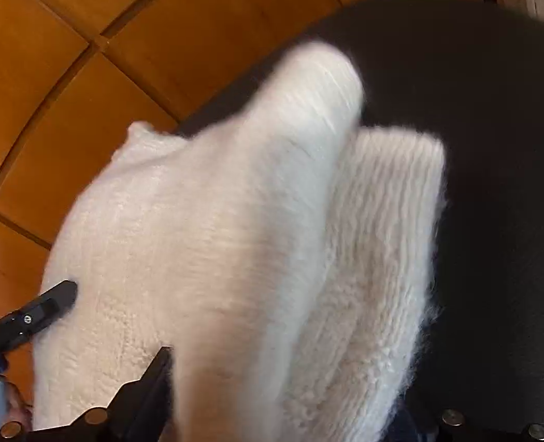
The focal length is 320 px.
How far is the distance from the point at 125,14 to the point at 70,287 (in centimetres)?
44.5

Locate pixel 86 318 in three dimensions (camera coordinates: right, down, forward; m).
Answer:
(-0.101, 0.049, 0.145)

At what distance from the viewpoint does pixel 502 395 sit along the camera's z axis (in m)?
0.080

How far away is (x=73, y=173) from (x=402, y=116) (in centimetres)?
54.9

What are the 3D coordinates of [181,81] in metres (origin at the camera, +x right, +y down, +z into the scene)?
(-0.151, -0.239, 0.486)

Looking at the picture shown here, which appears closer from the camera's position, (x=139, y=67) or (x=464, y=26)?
(x=464, y=26)

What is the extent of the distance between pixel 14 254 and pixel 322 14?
76.4 cm

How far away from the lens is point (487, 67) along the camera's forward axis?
0.168 meters

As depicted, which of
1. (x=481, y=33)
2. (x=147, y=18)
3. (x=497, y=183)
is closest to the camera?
(x=497, y=183)

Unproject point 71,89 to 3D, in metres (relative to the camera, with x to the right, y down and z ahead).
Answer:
(-0.328, -0.230, 0.420)

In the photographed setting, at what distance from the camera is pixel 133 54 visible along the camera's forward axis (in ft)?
1.408

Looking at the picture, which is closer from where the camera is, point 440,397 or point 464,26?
point 440,397

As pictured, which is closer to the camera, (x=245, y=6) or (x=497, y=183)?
(x=497, y=183)

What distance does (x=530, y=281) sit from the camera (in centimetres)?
9.6

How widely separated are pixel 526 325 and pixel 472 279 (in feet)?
0.103

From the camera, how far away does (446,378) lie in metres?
0.097

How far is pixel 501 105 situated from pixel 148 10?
486 mm

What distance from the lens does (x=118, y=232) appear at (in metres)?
0.159

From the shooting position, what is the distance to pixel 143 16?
0.396m

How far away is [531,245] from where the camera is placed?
0.337 ft

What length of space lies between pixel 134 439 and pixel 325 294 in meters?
0.075

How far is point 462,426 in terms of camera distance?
60mm

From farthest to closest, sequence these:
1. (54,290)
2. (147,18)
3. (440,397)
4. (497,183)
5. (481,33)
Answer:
(147,18) → (481,33) → (54,290) → (497,183) → (440,397)
